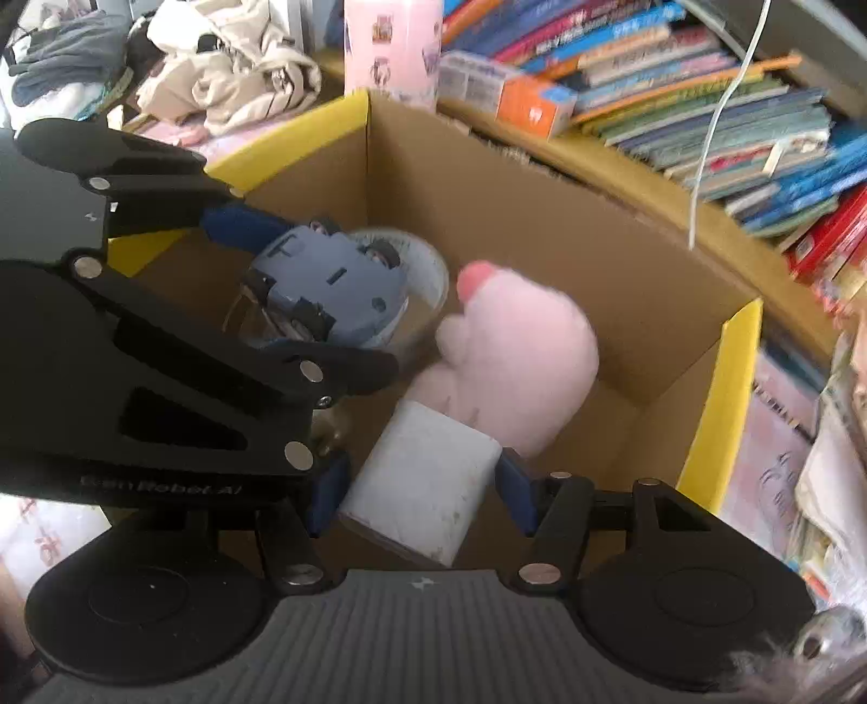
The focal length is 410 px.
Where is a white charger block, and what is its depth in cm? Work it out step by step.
Position in the image: (423, 481)
Edges: (367, 458), (476, 511)
Span in the image = sqrt((476 - 367)^2 + (511 - 458)^2) = 121 px
Actual span ≈ 3.9 cm
Depth = focal length * actual span / span in the image = 410 * 3.9 / 121 = 13.2 cm
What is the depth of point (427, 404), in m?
0.176
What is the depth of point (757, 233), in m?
0.287
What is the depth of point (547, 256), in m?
0.201
